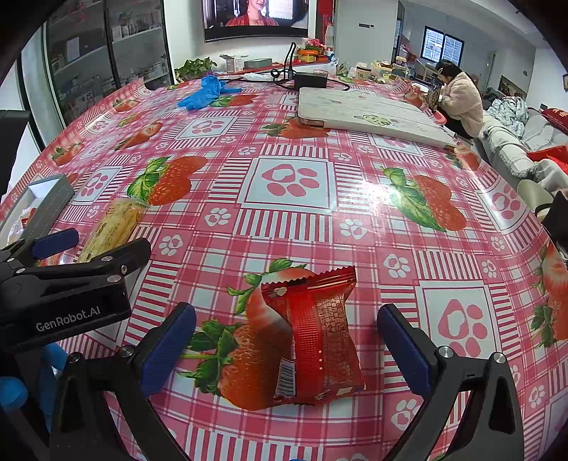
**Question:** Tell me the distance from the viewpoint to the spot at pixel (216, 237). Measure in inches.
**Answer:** The depth is 5.6 inches.

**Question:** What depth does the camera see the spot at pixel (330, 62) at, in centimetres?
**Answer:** The depth is 256.5 centimetres.

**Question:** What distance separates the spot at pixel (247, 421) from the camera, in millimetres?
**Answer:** That's 78 millimetres.

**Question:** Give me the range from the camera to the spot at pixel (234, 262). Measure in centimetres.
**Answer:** Approximately 13.1 centimetres.

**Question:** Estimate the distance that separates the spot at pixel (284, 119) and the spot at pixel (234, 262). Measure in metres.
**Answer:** roughly 0.221 metres

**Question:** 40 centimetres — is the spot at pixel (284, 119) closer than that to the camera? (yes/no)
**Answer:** yes

